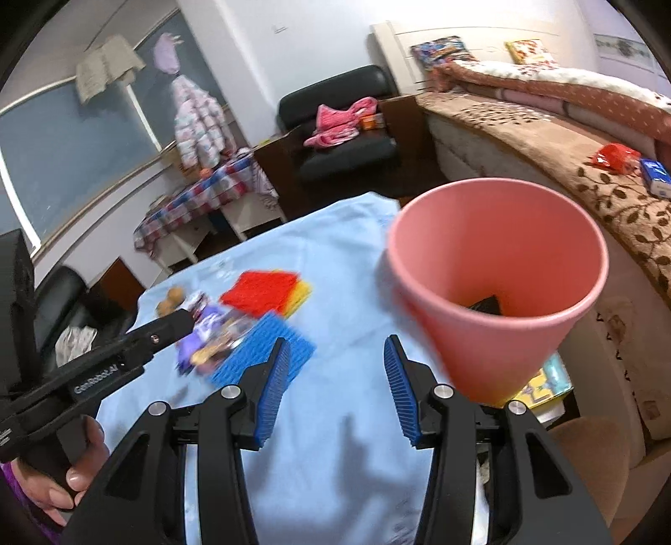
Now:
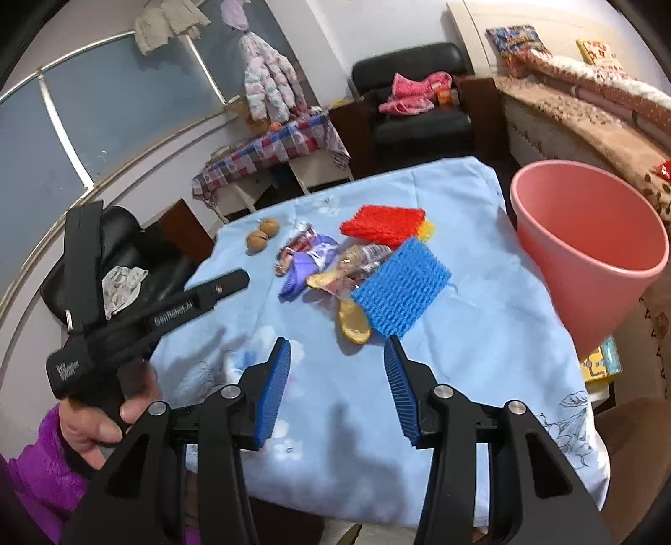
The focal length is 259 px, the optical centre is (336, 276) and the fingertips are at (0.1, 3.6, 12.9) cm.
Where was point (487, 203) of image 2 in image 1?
[371, 250]
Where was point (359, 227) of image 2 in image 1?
[235, 299]
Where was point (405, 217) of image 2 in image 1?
[275, 283]
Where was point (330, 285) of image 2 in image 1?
[205, 363]
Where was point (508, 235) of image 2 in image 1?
[386, 289]
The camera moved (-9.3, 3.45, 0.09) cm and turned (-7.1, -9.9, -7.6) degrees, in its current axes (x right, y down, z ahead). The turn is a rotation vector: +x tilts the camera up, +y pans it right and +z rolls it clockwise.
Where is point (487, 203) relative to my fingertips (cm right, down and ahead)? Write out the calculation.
In image 1: (371, 250)
Lens distortion: too large to triangulate
Depth ≈ 27.3 cm
Right of the camera ≈ 18.8 cm
Down from the camera ≈ -9.1 cm
Offset = (right, down, depth) - fingertips = (18.8, -9.1, 27.3) - (0.1, 3.6, 12.9) = (18.7, -12.7, 14.4) cm
Would closing now pinch that exact spot? no
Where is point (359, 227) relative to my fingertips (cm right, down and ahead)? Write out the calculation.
In image 1: (235, 299)
Lens distortion: too large to triangulate
Depth ≈ 29.3 cm
Right of the camera = (x - centre x) × depth / focal length = (359 - 336) × 29.3 / 259 = 2.6 cm
Down from the camera = (y - centre y) × depth / focal length = (227 - 276) × 29.3 / 259 = -5.5 cm
Offset = (right, down, depth) - fingertips = (2.6, -5.5, 29.3) - (0.1, 3.6, 12.9) = (2.5, -9.1, 16.4) cm
Would closing now pinch that exact spot? no
